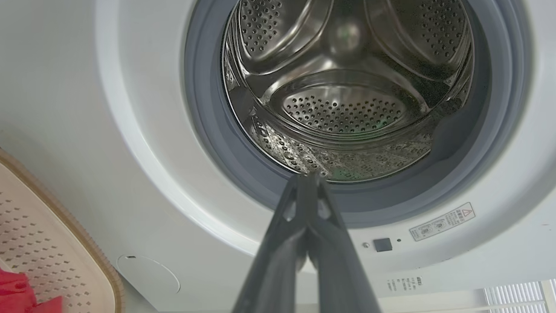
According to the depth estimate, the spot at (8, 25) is 33 centimeters from the camera.
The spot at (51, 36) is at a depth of 32 centimeters.
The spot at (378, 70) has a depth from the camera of 65 centimeters.
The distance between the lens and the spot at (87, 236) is 39 centimeters.
